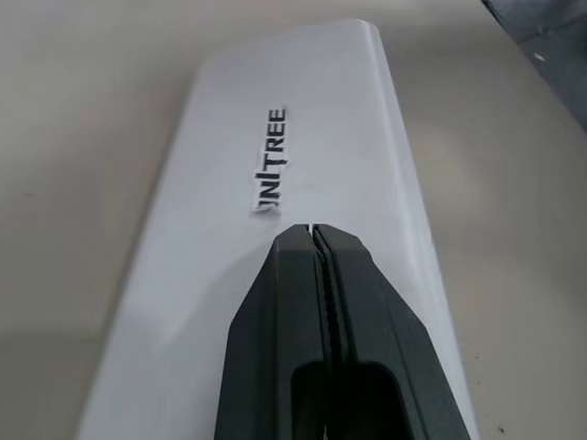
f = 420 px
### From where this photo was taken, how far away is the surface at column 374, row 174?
4.7 in from the camera.

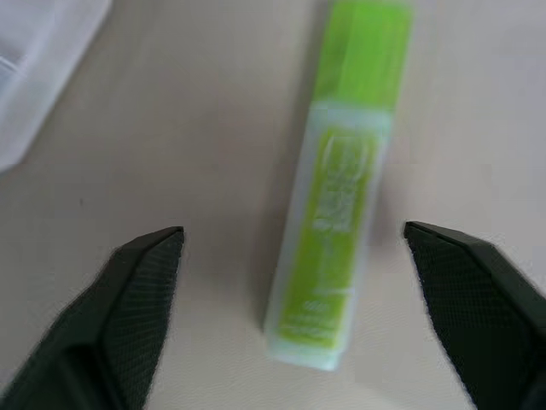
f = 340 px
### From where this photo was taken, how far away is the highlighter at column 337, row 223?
4.1 in from the camera.

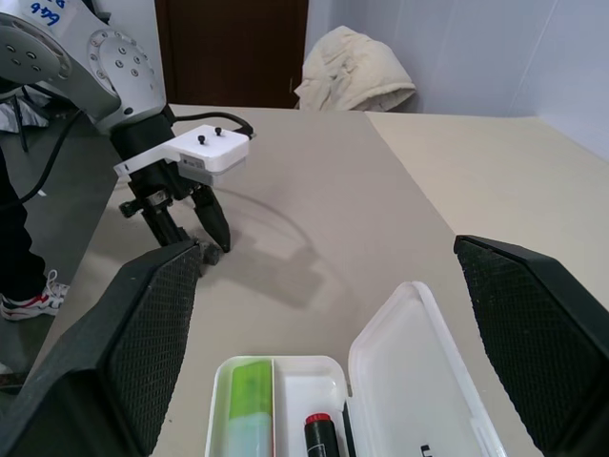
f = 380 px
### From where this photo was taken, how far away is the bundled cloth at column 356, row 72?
46.9 in from the camera.

